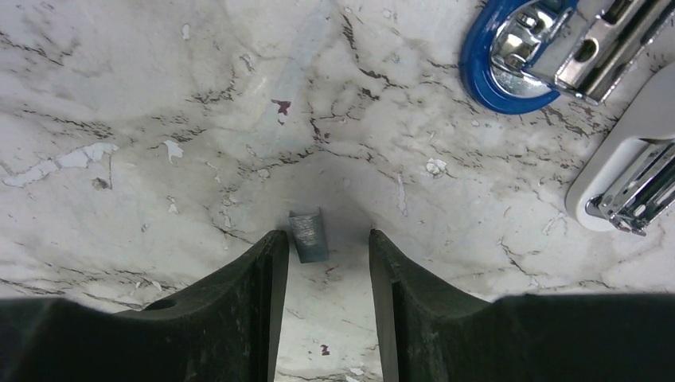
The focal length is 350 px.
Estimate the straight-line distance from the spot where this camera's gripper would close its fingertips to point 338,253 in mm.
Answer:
12

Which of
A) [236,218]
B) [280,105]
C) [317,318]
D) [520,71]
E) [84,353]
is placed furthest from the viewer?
[317,318]

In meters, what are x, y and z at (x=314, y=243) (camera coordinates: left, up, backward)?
(0.011, -0.022, -0.151)

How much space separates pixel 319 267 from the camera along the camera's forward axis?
16.1cm

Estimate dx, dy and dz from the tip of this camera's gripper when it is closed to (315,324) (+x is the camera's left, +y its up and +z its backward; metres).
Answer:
(0.007, -0.050, -0.032)

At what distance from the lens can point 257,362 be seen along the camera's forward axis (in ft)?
0.305

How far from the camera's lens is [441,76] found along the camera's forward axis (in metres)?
0.117

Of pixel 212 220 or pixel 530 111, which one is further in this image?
pixel 212 220

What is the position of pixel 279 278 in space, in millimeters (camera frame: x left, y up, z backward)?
(22, -31, -127)

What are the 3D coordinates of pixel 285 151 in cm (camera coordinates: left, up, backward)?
(2.1, 1.6, -13.2)

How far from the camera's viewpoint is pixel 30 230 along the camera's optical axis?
0.154 m

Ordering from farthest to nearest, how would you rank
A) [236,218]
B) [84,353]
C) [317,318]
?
1. [317,318]
2. [236,218]
3. [84,353]

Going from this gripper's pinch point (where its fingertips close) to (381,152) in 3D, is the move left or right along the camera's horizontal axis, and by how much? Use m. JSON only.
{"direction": "right", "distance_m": 0.021}

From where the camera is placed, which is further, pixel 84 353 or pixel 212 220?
pixel 212 220

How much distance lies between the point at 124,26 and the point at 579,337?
13.9 cm

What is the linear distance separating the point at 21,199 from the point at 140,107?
7.5 cm

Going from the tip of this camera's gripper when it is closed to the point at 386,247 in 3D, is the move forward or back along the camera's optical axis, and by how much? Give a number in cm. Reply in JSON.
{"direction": "back", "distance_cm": 3.1}

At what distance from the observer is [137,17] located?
109mm

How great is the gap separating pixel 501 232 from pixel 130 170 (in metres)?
0.156

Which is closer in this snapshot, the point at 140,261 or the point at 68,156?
the point at 68,156

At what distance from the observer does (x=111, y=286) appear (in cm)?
17.1

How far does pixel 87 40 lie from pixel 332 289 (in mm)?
137

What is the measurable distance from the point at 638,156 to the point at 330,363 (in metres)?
0.174

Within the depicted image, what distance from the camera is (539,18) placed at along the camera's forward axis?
3.86 inches

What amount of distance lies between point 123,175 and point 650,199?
197mm

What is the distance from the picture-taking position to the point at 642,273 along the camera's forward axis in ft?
0.520

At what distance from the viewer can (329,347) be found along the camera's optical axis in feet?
0.625
